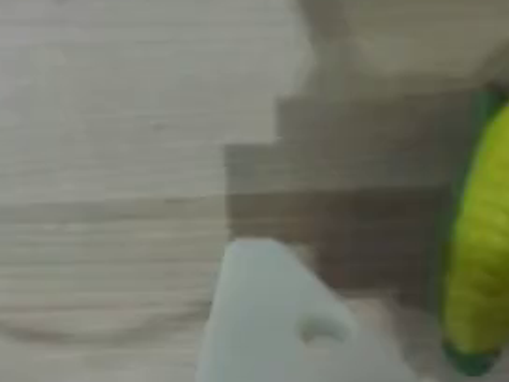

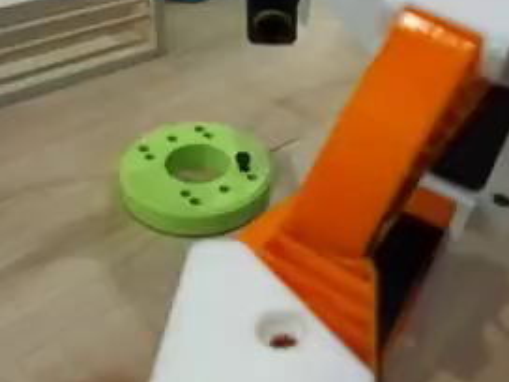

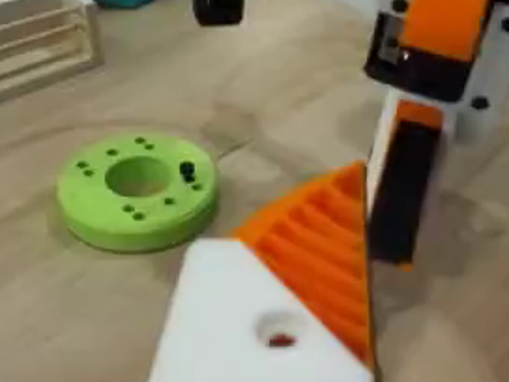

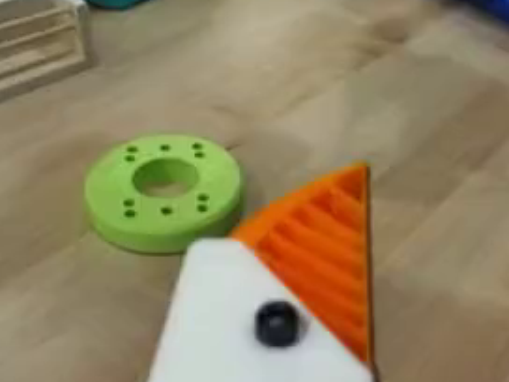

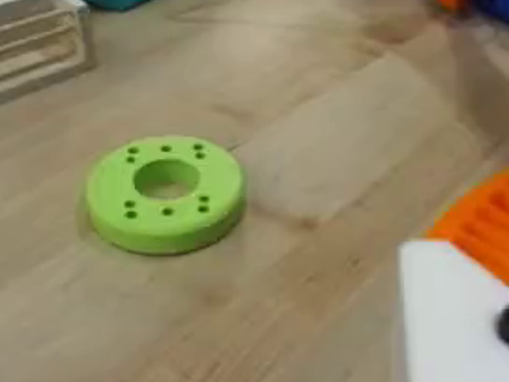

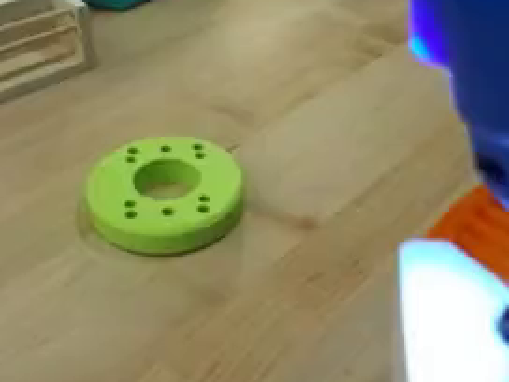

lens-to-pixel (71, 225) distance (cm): 40.8
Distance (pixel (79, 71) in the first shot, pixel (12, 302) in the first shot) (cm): 8.3
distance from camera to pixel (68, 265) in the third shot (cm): 38.5
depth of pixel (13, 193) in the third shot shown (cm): 42.9
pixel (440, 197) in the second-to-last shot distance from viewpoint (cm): 42.8
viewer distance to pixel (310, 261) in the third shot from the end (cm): 15.6
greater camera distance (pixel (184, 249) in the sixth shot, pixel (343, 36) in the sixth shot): pixel (343, 36) in the sixth shot
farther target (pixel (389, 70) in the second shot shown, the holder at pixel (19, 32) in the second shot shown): holder at pixel (19, 32) in the second shot shown
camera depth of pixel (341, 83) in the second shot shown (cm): 53.0
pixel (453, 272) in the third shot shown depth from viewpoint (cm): 37.9
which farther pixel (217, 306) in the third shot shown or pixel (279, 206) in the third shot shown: pixel (279, 206) in the third shot shown
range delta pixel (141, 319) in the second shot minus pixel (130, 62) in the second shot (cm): -17.9
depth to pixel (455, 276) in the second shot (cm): 37.7
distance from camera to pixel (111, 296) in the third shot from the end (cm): 36.7
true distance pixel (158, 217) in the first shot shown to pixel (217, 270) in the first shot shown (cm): 2.4
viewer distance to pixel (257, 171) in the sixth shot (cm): 44.7
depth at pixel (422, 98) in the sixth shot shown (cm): 51.7
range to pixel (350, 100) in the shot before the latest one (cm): 51.3
